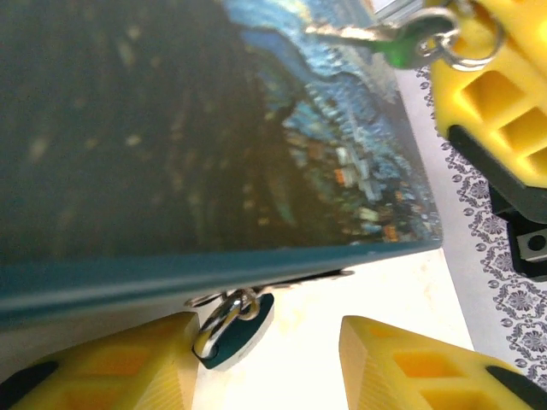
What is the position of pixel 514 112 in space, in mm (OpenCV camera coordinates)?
(56, -22, 75)

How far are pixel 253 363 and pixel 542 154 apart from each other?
0.380ft

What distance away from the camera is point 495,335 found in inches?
20.18

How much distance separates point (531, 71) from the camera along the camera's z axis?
0.068 m

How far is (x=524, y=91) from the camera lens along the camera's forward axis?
0.072 metres

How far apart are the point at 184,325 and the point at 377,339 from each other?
0.149 ft

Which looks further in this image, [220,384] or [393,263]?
[393,263]

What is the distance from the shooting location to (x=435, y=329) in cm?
34.5

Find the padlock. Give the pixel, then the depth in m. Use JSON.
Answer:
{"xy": [249, 336], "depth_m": 0.100}

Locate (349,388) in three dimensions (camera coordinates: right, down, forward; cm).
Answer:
(2.1, 4.5, 8.4)

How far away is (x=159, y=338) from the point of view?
0.075m

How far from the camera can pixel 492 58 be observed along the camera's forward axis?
6.9 centimetres

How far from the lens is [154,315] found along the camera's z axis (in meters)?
0.104

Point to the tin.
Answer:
(172, 128)

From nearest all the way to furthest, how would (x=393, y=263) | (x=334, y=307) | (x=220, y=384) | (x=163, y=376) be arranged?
(x=163, y=376), (x=220, y=384), (x=334, y=307), (x=393, y=263)

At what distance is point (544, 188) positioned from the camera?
0.084m

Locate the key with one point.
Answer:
(359, 35)

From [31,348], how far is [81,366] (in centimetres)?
2.5

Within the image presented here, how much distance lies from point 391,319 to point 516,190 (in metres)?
0.194
